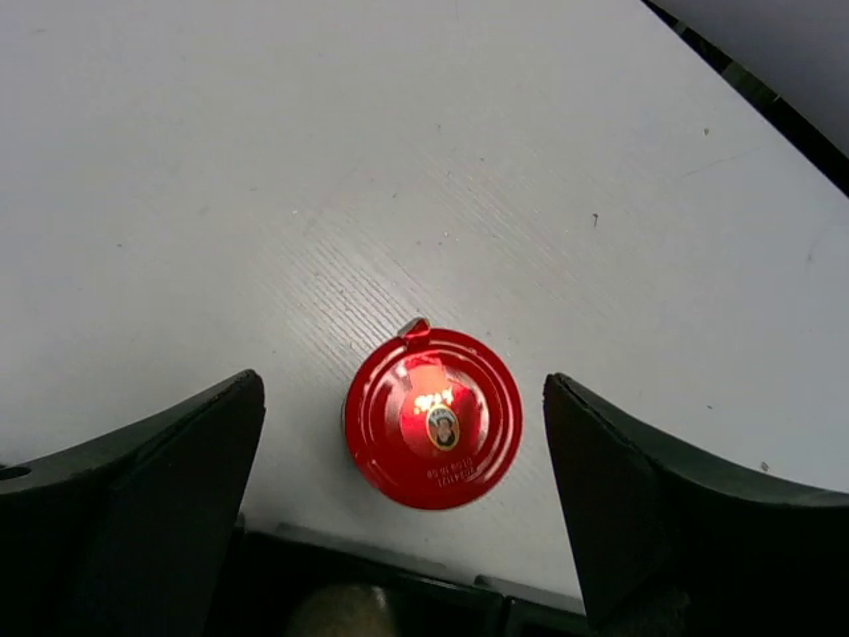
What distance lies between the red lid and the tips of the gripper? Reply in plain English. Around 41 millimeters, I'd say.
